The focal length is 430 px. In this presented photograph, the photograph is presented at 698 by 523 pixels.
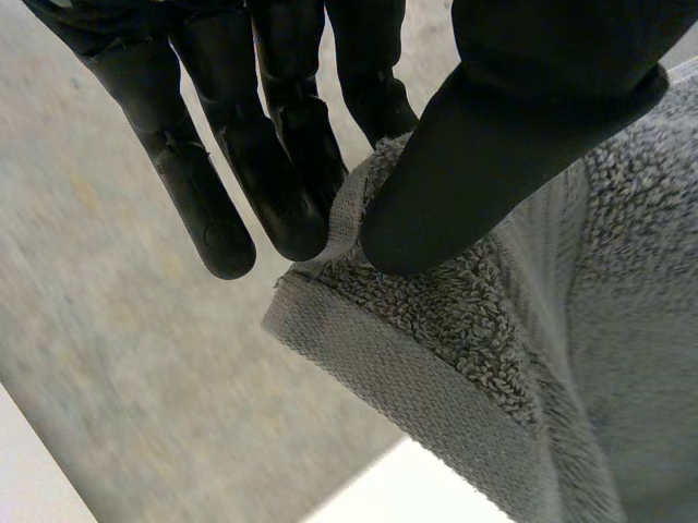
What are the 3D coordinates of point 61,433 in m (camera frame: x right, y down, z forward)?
(-0.403, 0.235, 0.593)

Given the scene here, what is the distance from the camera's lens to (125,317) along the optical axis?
624 millimetres

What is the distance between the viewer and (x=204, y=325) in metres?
0.648

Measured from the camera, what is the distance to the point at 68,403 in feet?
1.962

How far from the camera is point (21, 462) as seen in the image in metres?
0.522

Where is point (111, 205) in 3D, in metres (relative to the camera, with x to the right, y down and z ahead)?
(-0.355, -0.089, 0.633)

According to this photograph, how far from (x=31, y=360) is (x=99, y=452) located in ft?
0.531

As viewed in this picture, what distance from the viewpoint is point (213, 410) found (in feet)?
2.098

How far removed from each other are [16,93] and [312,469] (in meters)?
0.712

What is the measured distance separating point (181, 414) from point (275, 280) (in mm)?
241

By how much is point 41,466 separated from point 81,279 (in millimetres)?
251

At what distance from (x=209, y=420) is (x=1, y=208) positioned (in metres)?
0.423

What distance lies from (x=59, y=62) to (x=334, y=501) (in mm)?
781

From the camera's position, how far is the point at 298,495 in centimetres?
65.5

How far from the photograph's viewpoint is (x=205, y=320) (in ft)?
2.129

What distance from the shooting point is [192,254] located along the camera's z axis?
653 millimetres

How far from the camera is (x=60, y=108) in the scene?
62.8 centimetres

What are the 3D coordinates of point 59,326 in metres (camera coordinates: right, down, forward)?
(-0.414, 0.087, 0.604)
